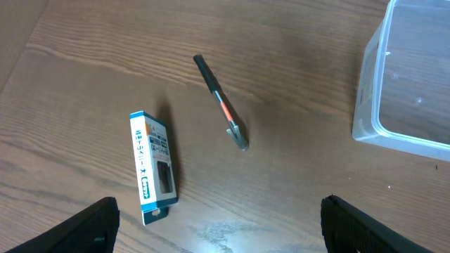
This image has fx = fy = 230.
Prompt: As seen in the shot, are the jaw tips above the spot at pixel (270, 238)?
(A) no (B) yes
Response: B

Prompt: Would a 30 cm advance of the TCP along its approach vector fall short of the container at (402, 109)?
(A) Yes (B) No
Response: B

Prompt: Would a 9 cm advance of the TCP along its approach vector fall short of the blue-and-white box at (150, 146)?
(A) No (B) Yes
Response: B

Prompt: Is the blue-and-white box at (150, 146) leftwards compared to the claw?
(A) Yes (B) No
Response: A

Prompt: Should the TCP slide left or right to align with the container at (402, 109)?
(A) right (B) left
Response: A

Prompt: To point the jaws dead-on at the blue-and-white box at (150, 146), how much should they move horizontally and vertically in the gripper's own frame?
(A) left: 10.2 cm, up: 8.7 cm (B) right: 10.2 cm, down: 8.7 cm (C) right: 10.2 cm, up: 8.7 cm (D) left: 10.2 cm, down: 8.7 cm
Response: D

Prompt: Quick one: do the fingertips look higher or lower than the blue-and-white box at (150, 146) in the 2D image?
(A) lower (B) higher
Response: A

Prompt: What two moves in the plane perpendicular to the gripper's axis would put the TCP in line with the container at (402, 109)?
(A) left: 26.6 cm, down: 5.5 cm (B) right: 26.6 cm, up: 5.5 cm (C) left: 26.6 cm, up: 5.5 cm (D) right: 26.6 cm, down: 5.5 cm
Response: D

